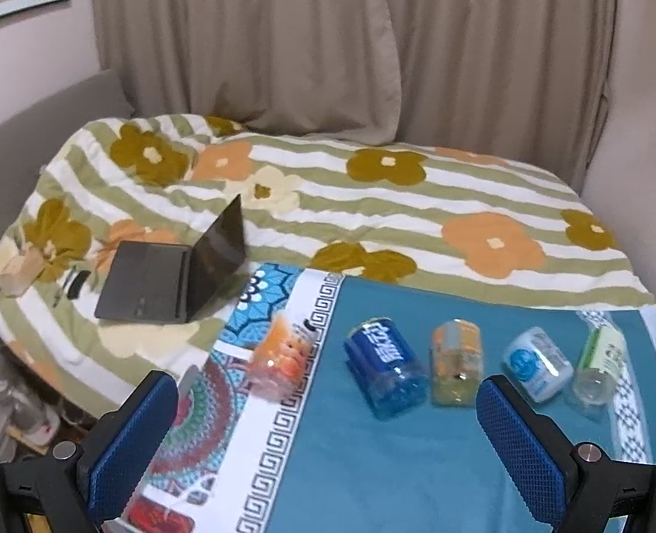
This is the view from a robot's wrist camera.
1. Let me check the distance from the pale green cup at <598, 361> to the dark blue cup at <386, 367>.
Best guess: 0.269 m.
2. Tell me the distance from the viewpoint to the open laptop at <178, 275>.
0.813 m or so.
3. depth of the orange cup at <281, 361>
Its depth is about 0.347 m.
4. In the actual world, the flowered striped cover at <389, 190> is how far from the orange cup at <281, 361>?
0.811 m or so.
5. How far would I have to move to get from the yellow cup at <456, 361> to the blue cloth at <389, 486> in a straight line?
Roughly 0.145 m.
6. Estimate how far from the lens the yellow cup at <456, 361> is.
Estimated at 0.343 m.
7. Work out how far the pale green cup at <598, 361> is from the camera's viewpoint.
It's 0.326 m away.
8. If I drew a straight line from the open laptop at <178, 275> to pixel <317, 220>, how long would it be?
roughly 0.396 m
